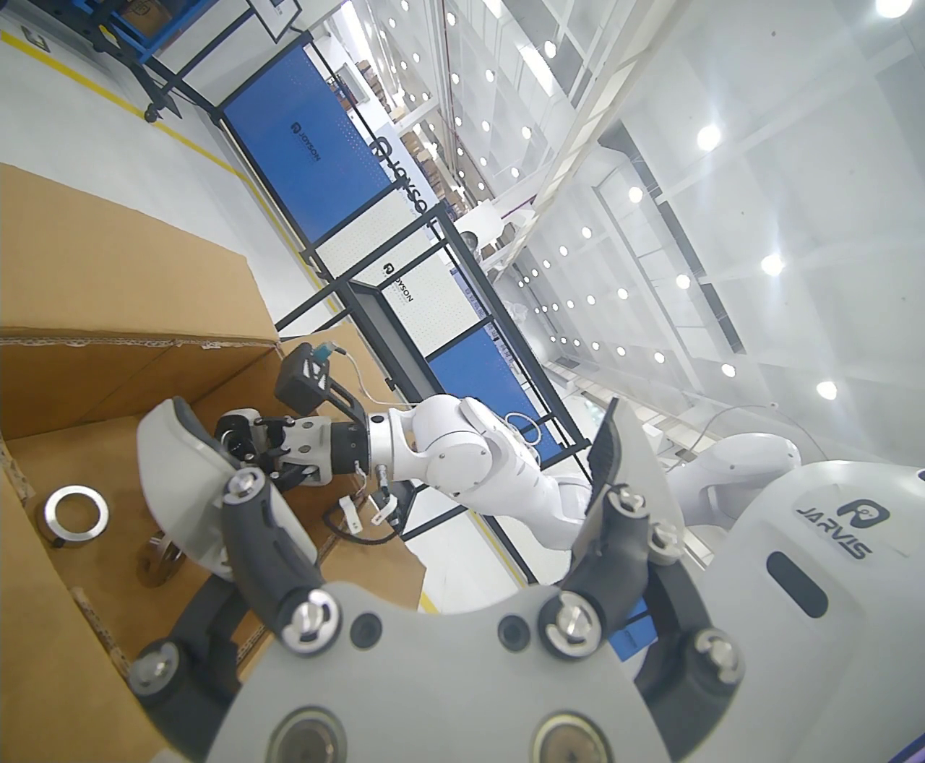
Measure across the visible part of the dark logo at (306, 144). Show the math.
Real span ≈ 38.3 cm
Edges: (292, 122), (316, 160)
Span in the image = √((316 − 292)² + (160 − 122)²) = 45 px
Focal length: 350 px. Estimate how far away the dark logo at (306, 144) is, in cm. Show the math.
Depth = focal length × real span / span in the image = 350 × 38.3 / 45 = 297.9 cm
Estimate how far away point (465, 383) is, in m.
3.14
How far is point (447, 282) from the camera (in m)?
2.97
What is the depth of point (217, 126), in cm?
284.9
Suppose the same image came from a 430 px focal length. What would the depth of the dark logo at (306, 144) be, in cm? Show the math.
Depth = focal length × real span / span in the image = 430 × 38.3 / 45 = 366.0 cm
